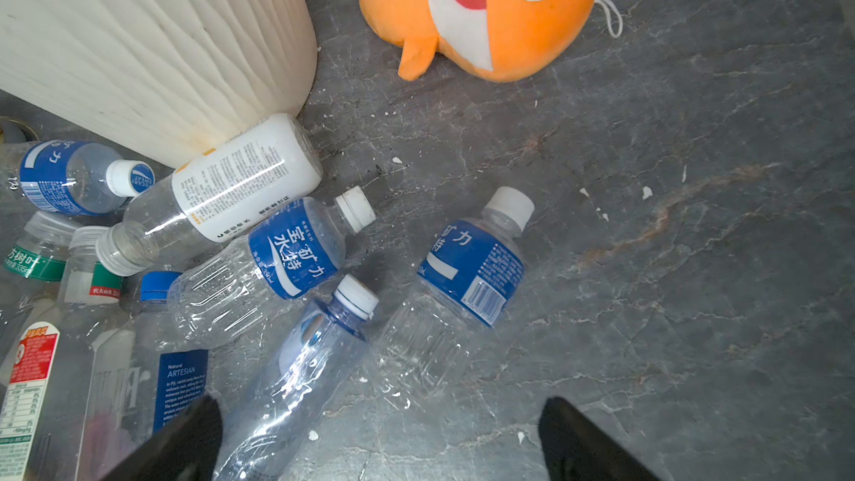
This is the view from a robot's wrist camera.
<question>How far from the tips of my gripper is the orange plush fish (cm)? Number only.</question>
<answer>24.7</answer>
<question>How far from the tips of my gripper is the white cap located at <508, 202> (cm)? Number only.</question>
<answer>17.9</answer>
